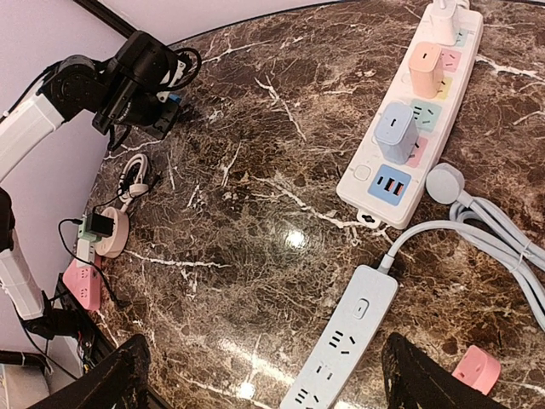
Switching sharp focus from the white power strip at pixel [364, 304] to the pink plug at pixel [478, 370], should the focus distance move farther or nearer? Nearer
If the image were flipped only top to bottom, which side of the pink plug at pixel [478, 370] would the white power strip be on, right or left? Left
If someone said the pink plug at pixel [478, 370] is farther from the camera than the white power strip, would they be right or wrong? Wrong
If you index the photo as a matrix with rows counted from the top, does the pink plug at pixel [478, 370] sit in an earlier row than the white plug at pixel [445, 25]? No
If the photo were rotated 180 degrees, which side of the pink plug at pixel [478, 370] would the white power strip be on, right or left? Right
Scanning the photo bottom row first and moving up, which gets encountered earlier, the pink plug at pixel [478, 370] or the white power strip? The pink plug
